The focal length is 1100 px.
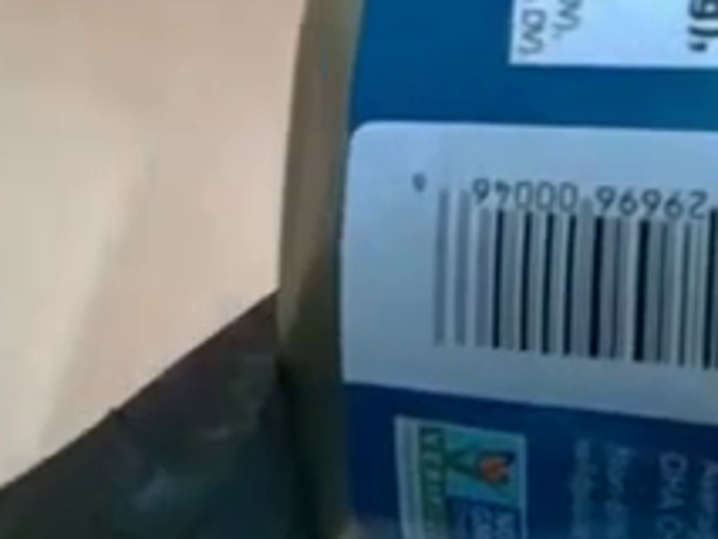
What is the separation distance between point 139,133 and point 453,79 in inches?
7.72

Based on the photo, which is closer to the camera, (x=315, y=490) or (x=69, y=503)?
(x=69, y=503)

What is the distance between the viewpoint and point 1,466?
230 millimetres

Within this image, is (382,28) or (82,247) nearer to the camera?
(382,28)

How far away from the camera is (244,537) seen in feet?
0.247

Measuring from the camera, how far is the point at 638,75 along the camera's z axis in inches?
2.85

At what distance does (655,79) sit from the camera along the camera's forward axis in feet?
0.237

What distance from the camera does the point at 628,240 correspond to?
73 mm

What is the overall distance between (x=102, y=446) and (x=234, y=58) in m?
0.228

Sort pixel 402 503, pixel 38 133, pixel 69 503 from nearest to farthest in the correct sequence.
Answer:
pixel 69 503 < pixel 402 503 < pixel 38 133

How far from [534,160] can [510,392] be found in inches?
0.65

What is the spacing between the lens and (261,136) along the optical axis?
29.5 centimetres

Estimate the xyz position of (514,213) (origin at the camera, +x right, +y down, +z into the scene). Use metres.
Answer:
(0.011, -0.004, 0.075)

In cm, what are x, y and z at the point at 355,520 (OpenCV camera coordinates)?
(0.0, 1.9, 8.9)

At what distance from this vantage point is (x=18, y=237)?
9.31 inches

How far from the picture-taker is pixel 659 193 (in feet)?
0.235

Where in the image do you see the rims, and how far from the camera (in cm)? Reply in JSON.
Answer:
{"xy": [332, 348], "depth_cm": 8.3}
